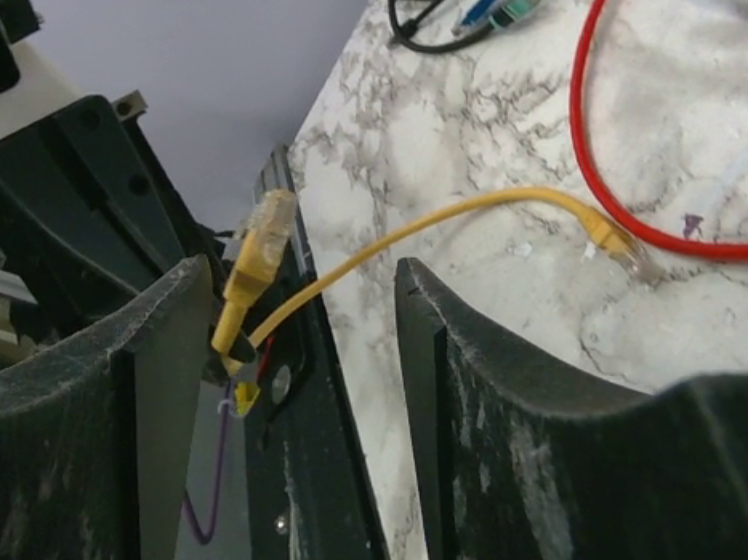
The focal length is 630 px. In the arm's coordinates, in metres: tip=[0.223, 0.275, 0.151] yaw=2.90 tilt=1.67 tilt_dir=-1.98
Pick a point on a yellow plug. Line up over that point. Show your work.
Yellow plug: pixel (268, 231)
Spot straight below the gripper: (693, 431)
Offset right in the picture ≈ 0.000 m
Offset up in the picture ≈ 0.008 m
Picture right, in the arm's axes = (cos(yaw), sin(yaw)) = (cos(2.90), sin(2.90)) = (-0.971, 0.239)
Picture up, in the arm's axes = (-sin(yaw), cos(yaw)) = (-0.239, -0.971)
Move = offset right * picture right + offset up * picture up = 0.000 * (-0.971, 0.239) + 0.008 * (-0.239, -0.971) = (-0.002, -0.008) m
New position = tip + move = (0.223, 0.275) + (-0.002, -0.008) = (0.221, 0.267) m
Length of the move = sqrt((-0.002)^2 + (-0.008)^2) = 0.008 m
Lined up to begin with (within 0.02 m)? 0.008 < 0.02, so yes
